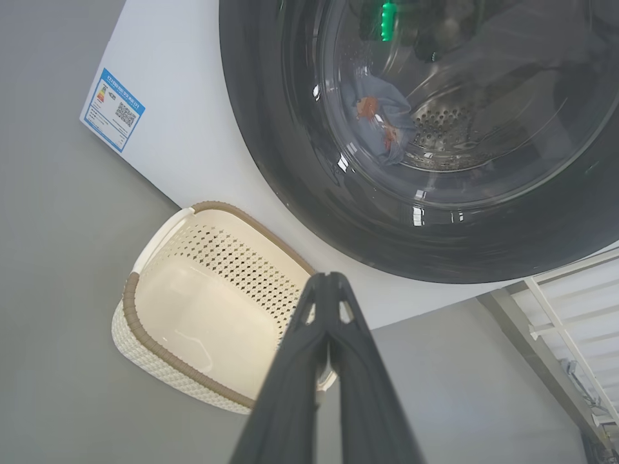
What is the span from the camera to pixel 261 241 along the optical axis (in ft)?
1.594

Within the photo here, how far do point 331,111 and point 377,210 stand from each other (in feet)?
0.431

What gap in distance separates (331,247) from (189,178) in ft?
0.763

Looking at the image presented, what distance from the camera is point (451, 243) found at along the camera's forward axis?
0.364m

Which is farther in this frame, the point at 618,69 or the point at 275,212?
the point at 275,212

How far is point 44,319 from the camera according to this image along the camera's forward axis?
341 millimetres

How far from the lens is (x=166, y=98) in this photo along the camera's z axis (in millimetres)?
405

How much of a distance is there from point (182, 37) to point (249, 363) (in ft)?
1.431

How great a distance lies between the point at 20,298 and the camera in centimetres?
33.4

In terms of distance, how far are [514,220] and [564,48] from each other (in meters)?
0.173

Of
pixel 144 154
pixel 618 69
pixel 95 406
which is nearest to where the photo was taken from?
pixel 618 69

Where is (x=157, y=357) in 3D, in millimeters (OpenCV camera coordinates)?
(-142, 117, 308)

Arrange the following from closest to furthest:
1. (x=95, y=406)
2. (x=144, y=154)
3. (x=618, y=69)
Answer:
(x=618, y=69) < (x=95, y=406) < (x=144, y=154)

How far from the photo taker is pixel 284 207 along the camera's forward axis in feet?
1.510

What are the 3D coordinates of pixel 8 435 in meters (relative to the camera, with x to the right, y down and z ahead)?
(-0.264, 0.179, 0.284)

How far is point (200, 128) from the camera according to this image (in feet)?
1.370

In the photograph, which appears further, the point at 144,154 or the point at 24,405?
the point at 144,154

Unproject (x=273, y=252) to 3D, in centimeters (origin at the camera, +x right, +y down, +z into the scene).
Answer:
(-5.4, 3.2, 49.4)

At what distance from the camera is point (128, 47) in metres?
0.377

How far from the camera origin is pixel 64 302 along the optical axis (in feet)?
1.180

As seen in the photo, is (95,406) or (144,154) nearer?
(95,406)

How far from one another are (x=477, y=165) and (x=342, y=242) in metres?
0.192

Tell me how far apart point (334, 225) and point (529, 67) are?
27.0 centimetres
